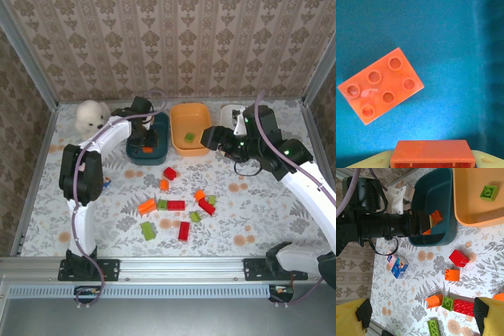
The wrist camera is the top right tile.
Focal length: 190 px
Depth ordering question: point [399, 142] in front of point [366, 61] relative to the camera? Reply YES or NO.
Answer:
YES.
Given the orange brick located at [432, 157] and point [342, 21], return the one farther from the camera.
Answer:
point [342, 21]
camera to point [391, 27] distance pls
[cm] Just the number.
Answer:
14.3
